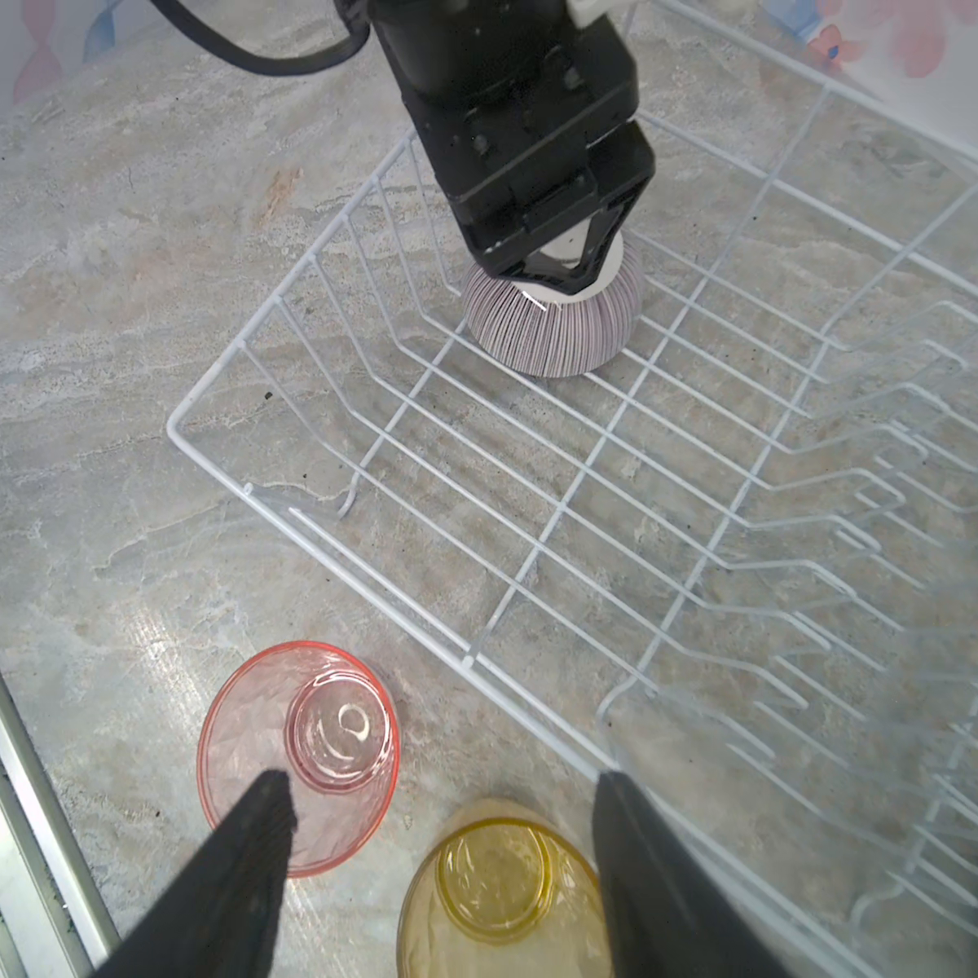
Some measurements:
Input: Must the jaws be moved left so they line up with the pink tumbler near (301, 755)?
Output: yep
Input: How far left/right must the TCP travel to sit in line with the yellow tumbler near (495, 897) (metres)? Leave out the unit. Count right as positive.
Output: 0.031
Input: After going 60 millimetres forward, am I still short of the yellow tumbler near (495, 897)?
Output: yep
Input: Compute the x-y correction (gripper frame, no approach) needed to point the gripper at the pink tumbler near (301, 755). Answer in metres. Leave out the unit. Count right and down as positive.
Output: (-0.075, 0.174)
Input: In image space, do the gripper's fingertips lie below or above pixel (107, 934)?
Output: above
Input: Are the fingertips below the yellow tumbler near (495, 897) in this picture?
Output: nope
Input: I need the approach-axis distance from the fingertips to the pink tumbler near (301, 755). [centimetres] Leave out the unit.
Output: 15.0
